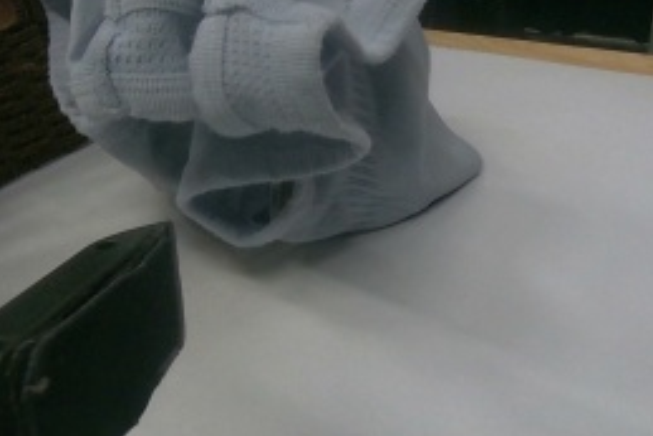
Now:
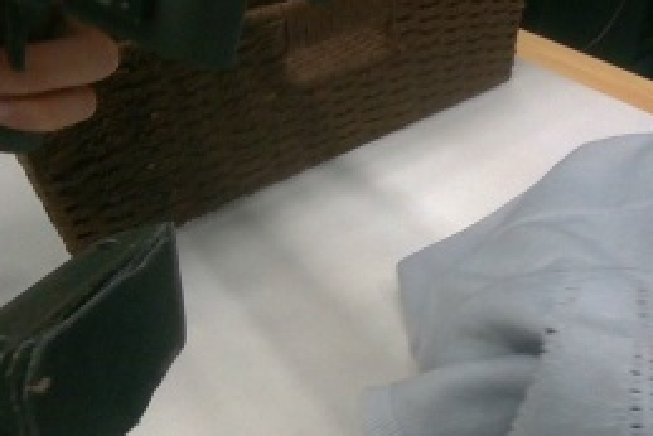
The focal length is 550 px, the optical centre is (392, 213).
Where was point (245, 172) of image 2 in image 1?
[24, 143]
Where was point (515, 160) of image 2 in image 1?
hidden
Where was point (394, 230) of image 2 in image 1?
hidden
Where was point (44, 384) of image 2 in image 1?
on the gripper
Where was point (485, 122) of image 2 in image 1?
hidden
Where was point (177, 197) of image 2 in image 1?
out of view
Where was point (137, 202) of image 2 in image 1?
out of view
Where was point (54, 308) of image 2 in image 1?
on the gripper
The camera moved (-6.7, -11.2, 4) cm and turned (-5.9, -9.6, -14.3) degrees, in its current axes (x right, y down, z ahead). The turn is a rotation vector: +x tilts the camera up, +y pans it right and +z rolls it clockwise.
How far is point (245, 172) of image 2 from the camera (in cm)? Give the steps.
Same point in image 1: (24, 143)
Lens distortion: small
With the camera's turn undone = (24, 143) rotated by (5.9, 9.6, 14.3) degrees = (170, 21)
Parallax in y = 21 - 172 = -151 px
Pixels from centre = 21 - 213 = -192 px
Depth = (focal length * move down - pixels from centre * move ahead) / parallax = (550 * (-11.2) - (-192) * 4) / (-151) = (-6160 - (-768)) / (-151) = -5392 / (-151) = 35.7 cm
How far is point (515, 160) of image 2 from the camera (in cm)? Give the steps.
Same point in image 1: hidden, so can't triangulate
Depth: about 40.1 cm
